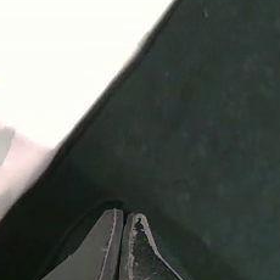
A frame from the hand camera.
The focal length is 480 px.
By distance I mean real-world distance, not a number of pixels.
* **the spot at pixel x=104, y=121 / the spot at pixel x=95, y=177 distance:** 22mm
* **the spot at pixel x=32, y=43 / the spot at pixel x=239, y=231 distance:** 130mm
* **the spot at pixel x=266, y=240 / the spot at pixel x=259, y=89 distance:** 79mm
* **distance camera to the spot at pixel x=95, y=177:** 181mm
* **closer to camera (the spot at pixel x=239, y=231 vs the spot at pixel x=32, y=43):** The spot at pixel x=32, y=43
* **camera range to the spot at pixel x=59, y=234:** 183mm
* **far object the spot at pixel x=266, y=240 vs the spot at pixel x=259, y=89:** The spot at pixel x=266, y=240
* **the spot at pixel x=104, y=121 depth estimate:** 175mm
